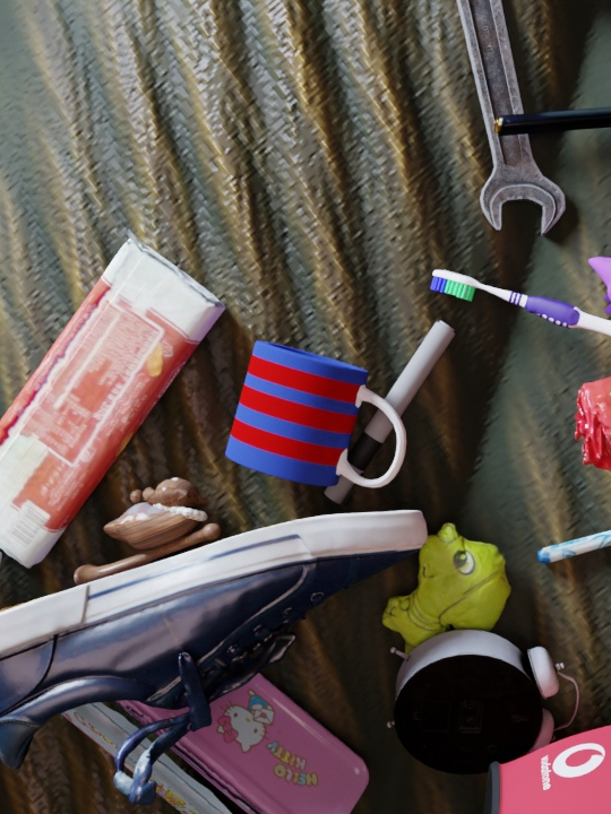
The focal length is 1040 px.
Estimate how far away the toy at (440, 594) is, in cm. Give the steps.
Edges: (478, 541), (408, 651)
Physical size ≈ 8.6 cm
Size in pixels = √((478 − 408)² + (651 − 541)²) = 130 px
Depth = focal length × physical size / size in pixels = 1040 × 8.6 / 130 = 68.8 cm
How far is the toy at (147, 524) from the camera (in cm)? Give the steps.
Edges: (73, 575), (219, 525)
Physical size ≈ 10.3 cm
Size in pixels = √((219 − 73)² + (575 − 525)²) = 154 px
Depth = focal length × physical size / size in pixels = 1040 × 10.3 / 154 = 69.6 cm
